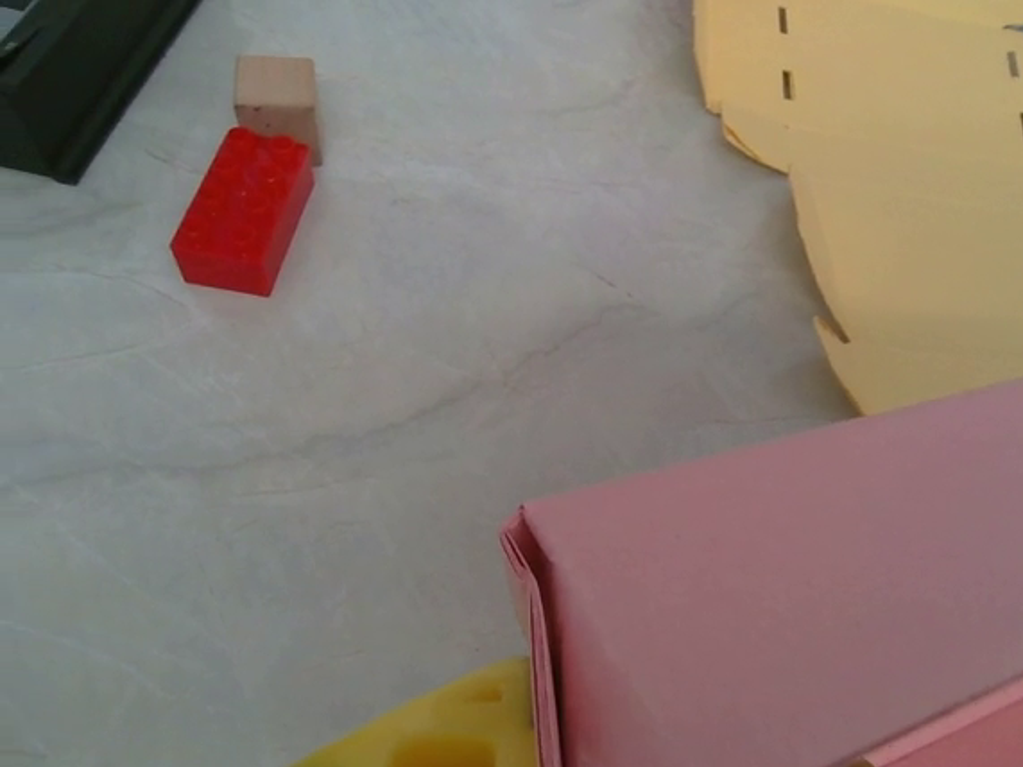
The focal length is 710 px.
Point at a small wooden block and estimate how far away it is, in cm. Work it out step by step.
Location: (276, 90)
Endpoints: (235, 111), (316, 111)
Size in pixels = 316 - 235 = 81 px
Physical size ≈ 3.0 cm
Distance = focal length * physical size / size in pixels = 710 * 3.0 / 81 = 26.3 cm
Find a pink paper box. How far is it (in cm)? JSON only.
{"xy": [749, 617], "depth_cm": 6.6}
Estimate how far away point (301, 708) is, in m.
0.197
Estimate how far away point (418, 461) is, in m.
0.241
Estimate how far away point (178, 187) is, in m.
0.279
